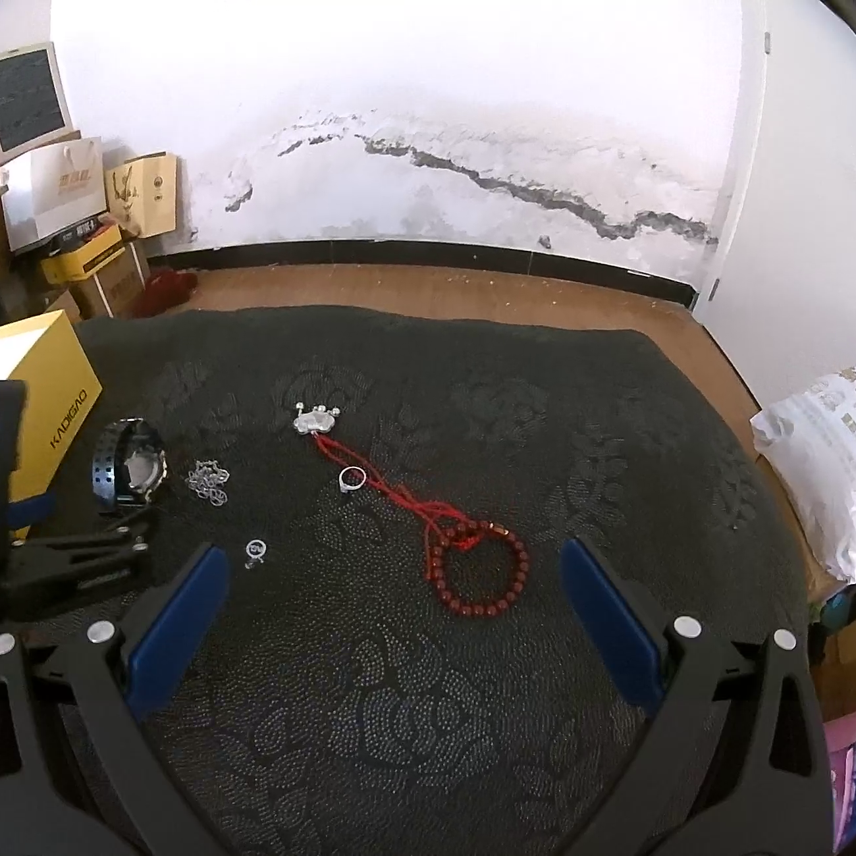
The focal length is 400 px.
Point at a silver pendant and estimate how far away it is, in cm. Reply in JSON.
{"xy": [317, 420], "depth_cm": 32.2}
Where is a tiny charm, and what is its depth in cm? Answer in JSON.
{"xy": [256, 550], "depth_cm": 24.9}
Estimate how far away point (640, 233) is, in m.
1.27
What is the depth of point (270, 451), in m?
0.31
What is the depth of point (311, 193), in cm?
132.0
